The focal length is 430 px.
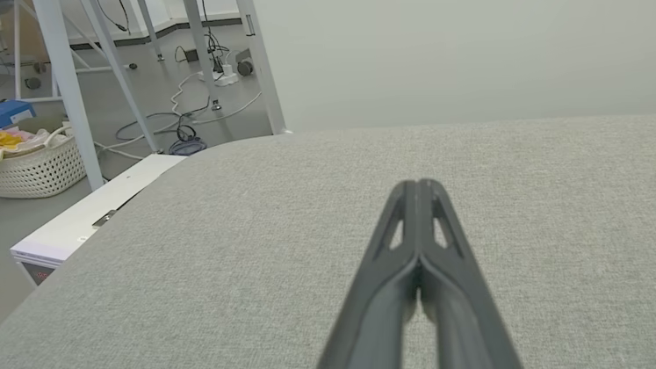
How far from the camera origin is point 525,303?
24.5 cm

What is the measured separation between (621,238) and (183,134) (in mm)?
1533

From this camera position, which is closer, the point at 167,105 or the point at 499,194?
the point at 499,194

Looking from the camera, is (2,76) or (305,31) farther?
(2,76)

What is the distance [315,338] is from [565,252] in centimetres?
17.2

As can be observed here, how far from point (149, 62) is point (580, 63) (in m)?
2.566

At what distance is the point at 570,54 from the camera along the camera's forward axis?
1.994ft

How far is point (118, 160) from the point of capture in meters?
1.540

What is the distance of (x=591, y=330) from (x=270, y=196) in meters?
0.284

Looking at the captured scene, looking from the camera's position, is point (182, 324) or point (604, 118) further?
point (604, 118)

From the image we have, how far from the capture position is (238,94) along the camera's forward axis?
1943 mm

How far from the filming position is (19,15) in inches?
91.86

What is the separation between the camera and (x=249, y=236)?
36.7 centimetres

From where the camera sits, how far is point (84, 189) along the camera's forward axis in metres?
1.407

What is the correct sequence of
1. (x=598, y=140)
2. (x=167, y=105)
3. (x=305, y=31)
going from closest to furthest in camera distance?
(x=598, y=140)
(x=305, y=31)
(x=167, y=105)

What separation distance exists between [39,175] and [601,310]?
1.493 m

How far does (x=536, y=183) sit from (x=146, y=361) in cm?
30.8

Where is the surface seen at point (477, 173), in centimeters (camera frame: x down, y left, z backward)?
(-1.0, -13.3, -36.7)

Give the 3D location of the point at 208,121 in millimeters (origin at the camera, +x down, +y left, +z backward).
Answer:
(-244, 449, -1724)

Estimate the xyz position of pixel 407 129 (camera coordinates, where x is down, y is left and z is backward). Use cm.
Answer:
(-6.5, -9.4, -49.1)

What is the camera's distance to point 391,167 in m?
0.406

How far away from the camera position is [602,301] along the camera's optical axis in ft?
0.760

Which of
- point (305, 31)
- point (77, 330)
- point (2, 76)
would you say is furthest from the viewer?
point (2, 76)
